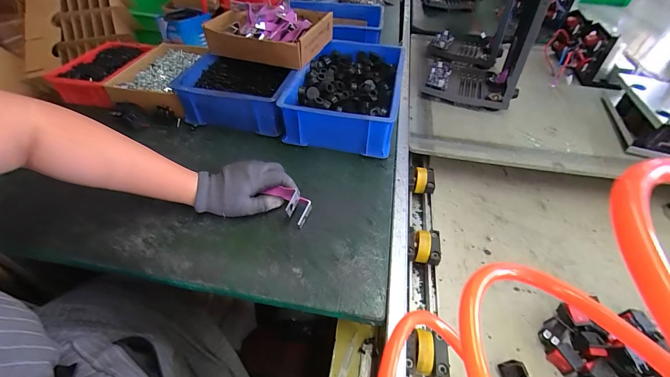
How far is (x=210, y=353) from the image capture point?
47.5cm

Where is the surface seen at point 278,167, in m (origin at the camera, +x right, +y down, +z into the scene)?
(-0.084, -0.031, 0.444)

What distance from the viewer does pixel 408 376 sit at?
350mm

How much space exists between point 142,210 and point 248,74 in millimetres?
351

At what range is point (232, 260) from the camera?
385 mm

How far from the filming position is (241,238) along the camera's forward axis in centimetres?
41.0

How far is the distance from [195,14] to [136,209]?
0.54m

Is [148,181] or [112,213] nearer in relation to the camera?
[148,181]

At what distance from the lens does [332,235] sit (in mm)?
417

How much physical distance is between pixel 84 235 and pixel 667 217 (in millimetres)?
968

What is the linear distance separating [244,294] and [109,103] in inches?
19.55

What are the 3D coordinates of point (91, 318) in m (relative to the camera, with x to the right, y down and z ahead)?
(-0.357, 0.190, 0.438)

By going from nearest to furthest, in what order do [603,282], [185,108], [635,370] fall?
[635,370]
[603,282]
[185,108]

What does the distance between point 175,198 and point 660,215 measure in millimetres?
839

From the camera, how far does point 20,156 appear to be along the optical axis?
12.08 inches

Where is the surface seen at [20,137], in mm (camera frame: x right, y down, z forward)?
(-311, -51, 295)

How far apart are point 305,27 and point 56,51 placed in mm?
723

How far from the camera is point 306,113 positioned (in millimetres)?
489

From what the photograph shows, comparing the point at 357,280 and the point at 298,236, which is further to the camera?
the point at 298,236

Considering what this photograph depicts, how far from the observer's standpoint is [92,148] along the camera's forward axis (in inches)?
13.60

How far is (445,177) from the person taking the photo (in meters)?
0.63

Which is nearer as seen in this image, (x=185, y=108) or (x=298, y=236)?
(x=298, y=236)

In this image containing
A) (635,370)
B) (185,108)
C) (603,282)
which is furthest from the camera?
(185,108)
